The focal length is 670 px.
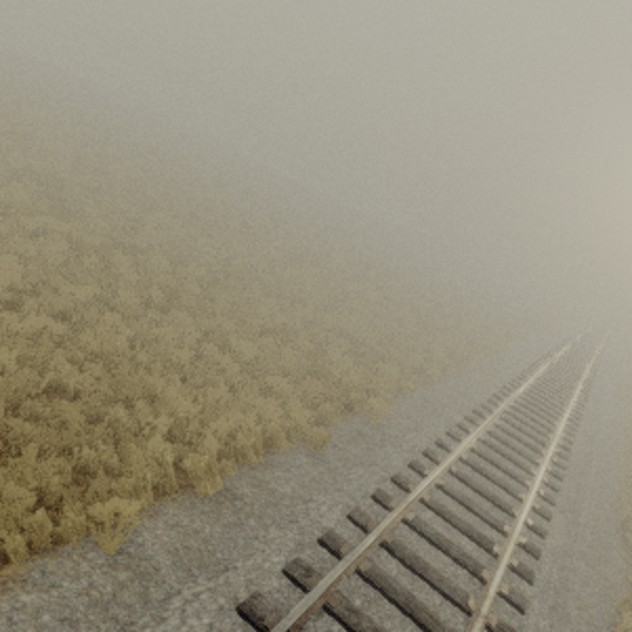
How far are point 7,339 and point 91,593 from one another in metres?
4.80

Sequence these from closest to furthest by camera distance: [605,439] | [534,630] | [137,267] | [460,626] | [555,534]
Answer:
[460,626] < [534,630] < [555,534] < [137,267] < [605,439]

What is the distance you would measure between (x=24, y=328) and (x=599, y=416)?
2460 centimetres

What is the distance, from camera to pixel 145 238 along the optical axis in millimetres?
19922

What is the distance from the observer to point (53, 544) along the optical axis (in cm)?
745

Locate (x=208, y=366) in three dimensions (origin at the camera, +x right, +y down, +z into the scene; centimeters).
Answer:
(-214, 89, 1327)

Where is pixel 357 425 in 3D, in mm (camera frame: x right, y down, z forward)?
(766, 2091, 14568)

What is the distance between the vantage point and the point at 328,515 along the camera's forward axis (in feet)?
33.4

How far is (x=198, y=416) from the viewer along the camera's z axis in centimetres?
1101

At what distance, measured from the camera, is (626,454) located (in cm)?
2568

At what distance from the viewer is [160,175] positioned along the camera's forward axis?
31.0 metres

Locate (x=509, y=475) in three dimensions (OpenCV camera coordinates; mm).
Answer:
(4025, 3233, 15928)

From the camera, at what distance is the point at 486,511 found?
13238mm

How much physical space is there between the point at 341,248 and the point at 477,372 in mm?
16272

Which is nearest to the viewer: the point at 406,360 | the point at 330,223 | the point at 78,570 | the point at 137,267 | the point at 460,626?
the point at 78,570

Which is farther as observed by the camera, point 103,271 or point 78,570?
point 103,271

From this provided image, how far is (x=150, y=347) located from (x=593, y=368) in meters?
34.3

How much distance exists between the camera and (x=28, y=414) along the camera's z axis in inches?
363

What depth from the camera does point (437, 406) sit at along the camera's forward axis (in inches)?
738

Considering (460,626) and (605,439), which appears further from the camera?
(605,439)
